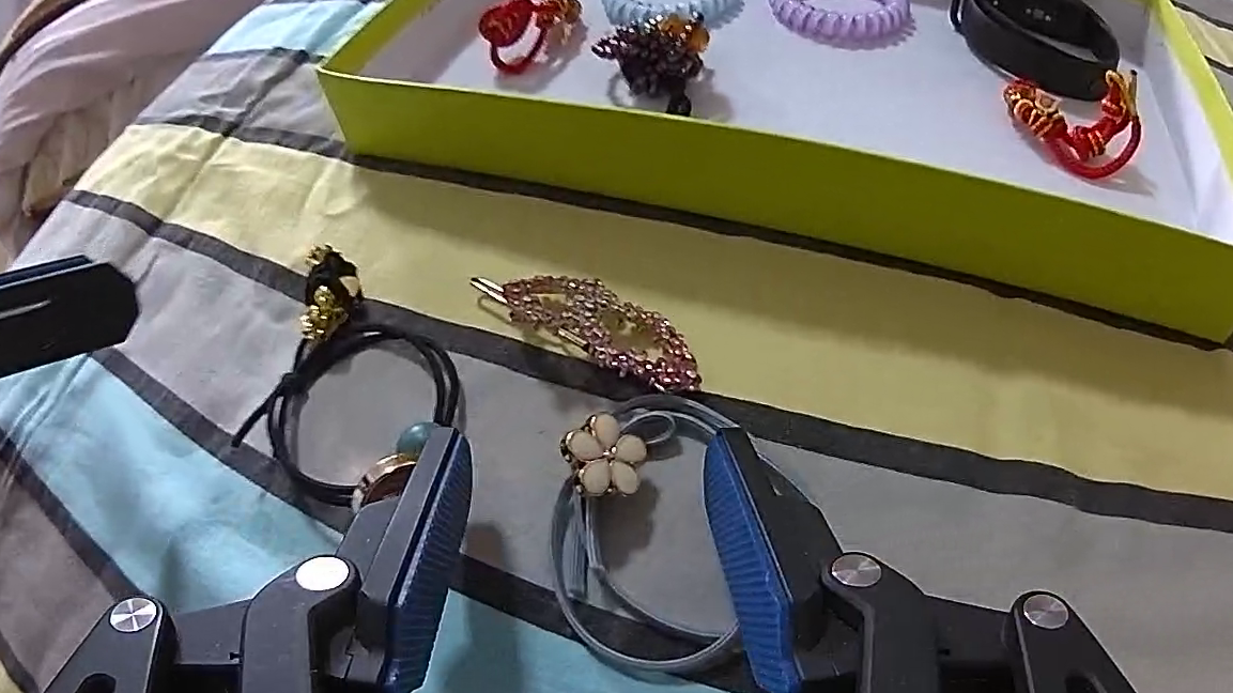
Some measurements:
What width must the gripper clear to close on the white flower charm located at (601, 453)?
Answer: 1.7 centimetres.
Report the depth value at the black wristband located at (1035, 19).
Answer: 18.9 centimetres.
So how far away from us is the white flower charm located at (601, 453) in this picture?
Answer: 12.1 centimetres.
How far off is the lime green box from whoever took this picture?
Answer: 12.5 centimetres.
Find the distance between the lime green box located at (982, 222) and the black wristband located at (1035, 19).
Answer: 13.4 centimetres.
